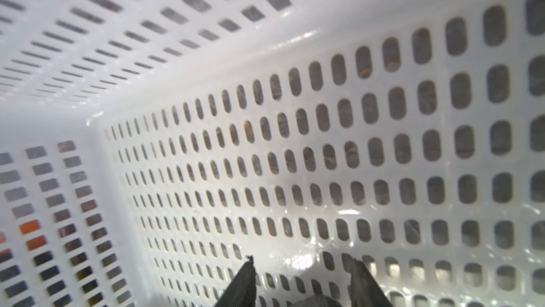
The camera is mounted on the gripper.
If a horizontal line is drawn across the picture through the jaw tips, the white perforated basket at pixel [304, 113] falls above it.
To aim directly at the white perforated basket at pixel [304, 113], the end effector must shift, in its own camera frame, up.
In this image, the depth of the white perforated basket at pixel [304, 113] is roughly 9.4 cm.
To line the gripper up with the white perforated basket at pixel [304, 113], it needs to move 0.2 cm right.
